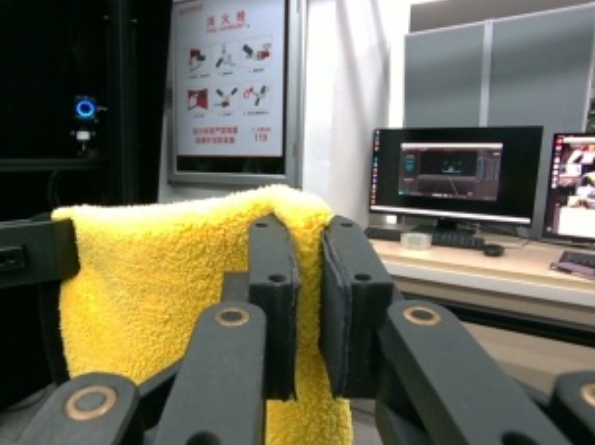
Along the camera's viewing axis, the point at <79, 120> is 4.8 feet out.
Along the camera's viewing axis, the point at <389, 42> is 6.5 feet out.
Along the camera's viewing axis, the point at <124, 108> is 4.9 feet out.
Along the camera's viewing axis, the towel at pixel <152, 289> is 0.5 feet out.
